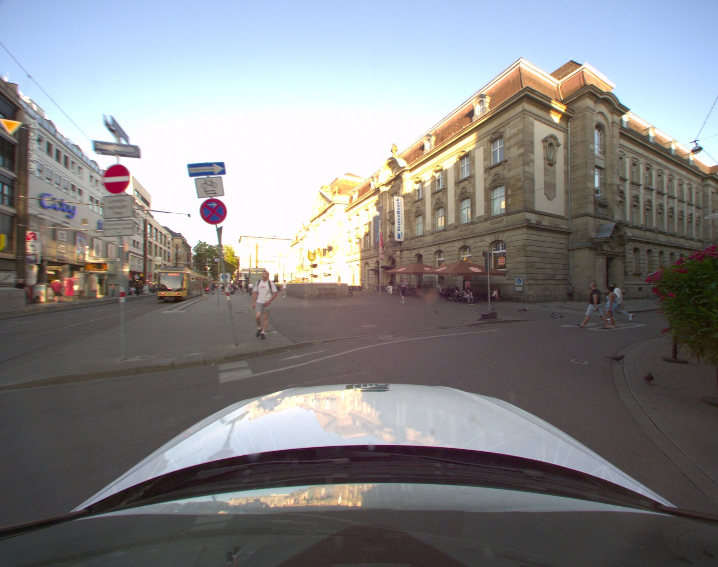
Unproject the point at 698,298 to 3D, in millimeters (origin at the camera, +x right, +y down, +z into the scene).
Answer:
(3539, 169, 2844)

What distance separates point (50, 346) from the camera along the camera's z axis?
23.3ft

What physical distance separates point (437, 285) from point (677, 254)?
81.5 ft

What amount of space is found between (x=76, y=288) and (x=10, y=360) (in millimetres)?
25273

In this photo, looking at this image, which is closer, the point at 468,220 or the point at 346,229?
the point at 468,220

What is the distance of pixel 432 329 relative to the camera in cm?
947

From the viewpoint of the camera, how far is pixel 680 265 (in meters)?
3.21

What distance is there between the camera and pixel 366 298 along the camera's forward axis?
2344 centimetres

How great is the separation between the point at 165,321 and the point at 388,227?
112ft

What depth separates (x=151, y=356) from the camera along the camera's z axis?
17.5 feet

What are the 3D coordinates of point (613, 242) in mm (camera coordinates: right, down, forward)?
(22989, -3625, 24732)

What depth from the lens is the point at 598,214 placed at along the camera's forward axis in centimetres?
2412

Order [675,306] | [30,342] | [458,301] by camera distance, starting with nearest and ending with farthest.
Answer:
[675,306]
[30,342]
[458,301]

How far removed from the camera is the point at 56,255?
31.0m

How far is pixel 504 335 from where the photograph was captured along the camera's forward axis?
8213 millimetres

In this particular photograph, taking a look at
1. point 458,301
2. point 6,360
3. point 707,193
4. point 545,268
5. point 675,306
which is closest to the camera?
point 675,306

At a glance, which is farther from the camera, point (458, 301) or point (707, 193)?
point (707, 193)

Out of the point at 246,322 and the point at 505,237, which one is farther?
the point at 505,237

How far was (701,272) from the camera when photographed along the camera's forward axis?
9.63ft

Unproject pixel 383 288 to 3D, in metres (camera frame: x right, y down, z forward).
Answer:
(2.54, 0.88, 34.92)

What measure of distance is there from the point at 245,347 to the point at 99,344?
4125mm

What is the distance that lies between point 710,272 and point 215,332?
1010 centimetres

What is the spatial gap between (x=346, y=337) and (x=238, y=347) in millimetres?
2932
